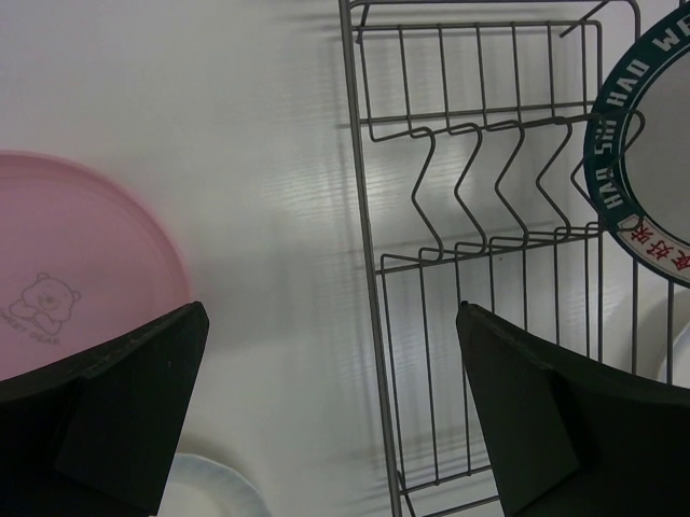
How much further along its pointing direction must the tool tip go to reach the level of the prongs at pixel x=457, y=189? 17.8 cm along the approach axis.
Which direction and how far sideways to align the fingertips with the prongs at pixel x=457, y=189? Probably 9.5 cm to the right.
